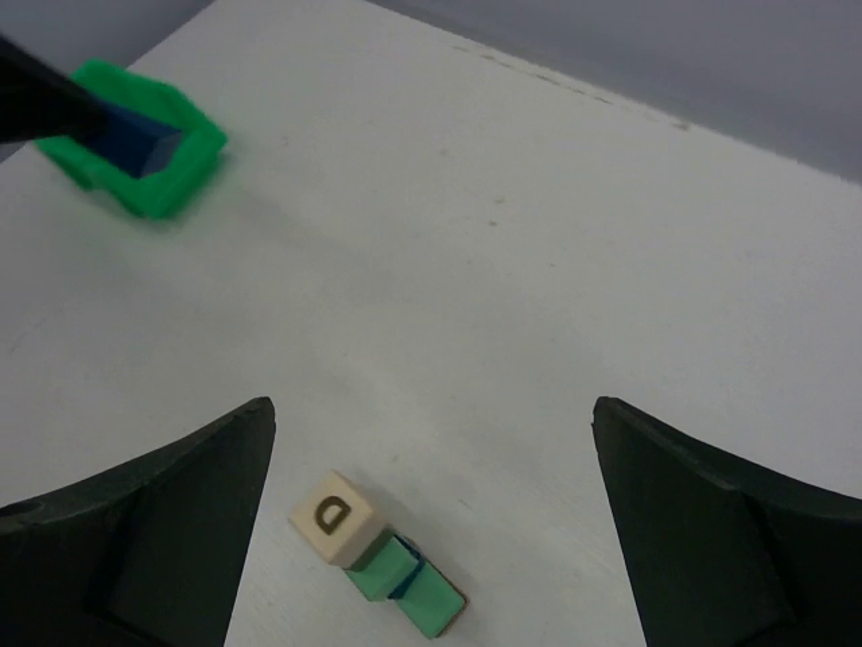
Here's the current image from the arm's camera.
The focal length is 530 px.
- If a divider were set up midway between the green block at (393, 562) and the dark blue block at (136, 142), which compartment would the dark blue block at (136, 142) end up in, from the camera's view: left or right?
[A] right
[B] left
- [B] left
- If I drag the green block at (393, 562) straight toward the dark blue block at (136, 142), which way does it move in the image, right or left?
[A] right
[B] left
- [B] left
